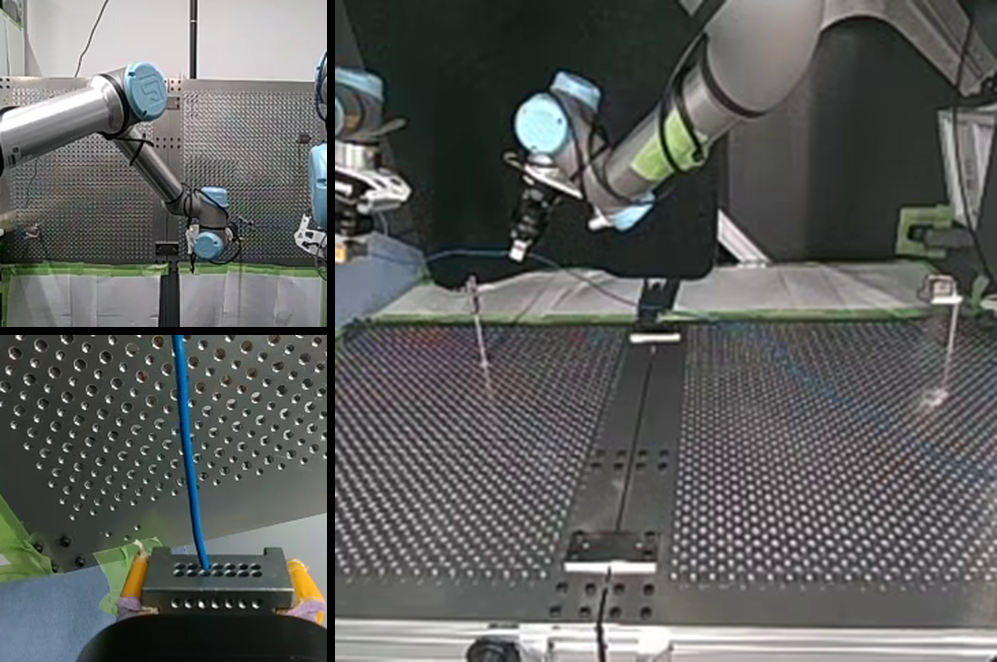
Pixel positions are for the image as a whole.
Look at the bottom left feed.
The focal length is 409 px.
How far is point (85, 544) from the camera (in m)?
0.41
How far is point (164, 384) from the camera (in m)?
0.31
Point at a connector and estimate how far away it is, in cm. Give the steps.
Pixel: (217, 591)
Edges: (143, 580), (290, 580)
Apparent size = 290 − 143 = 147 px
Physical size ≈ 4.0 cm
Distance = focal length × physical size / apparent size = 409 × 4.0 / 147 = 11.1 cm
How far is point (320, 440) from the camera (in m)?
0.35
